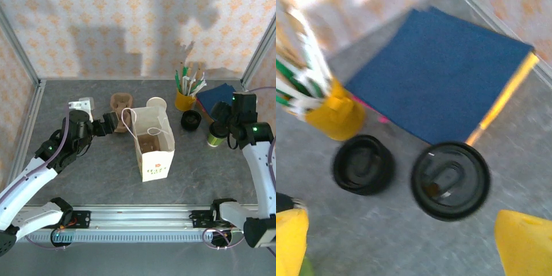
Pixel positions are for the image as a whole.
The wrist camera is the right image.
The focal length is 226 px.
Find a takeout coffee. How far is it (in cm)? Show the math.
Location: (450, 182)
Edge pixels: (410, 182), (490, 182)
Apparent size = 490 − 410 = 80 px
Actual size ≈ 8.3 cm
Depth = focal length × actual size / apparent size = 226 × 8.3 / 80 = 23.4 cm
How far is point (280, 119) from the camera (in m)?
0.500
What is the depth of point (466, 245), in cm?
31.7
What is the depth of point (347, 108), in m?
0.371
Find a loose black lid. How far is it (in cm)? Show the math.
Location: (363, 164)
Edge pixels: (341, 146), (385, 188)
Apparent size = √((385 − 341)² + (188 − 146)²) = 61 px
Actual size ≈ 9.6 cm
Depth = focal length × actual size / apparent size = 226 × 9.6 / 61 = 35.6 cm
